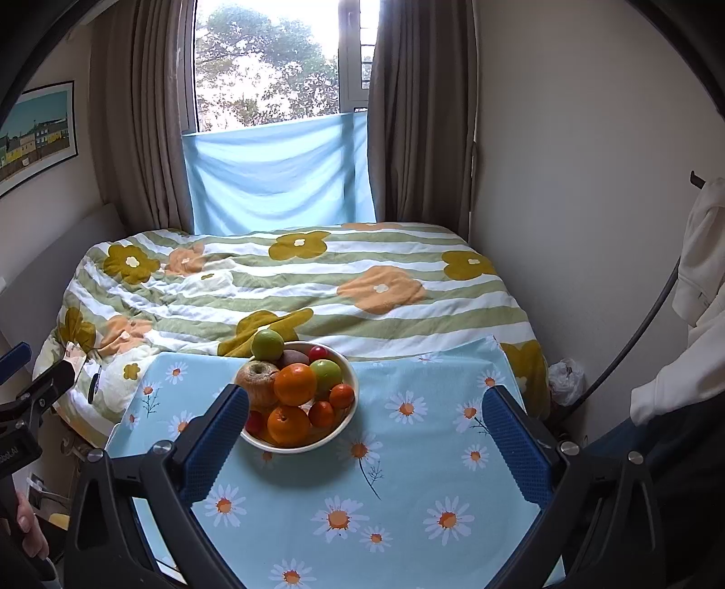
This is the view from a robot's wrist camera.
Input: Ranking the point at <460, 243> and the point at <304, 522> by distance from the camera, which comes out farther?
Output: the point at <460, 243>
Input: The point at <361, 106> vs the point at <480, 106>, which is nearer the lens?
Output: the point at <480, 106>
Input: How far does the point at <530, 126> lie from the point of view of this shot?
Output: 741 millimeters
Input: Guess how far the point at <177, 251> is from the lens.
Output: 1182 millimeters
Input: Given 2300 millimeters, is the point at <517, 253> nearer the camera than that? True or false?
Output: true
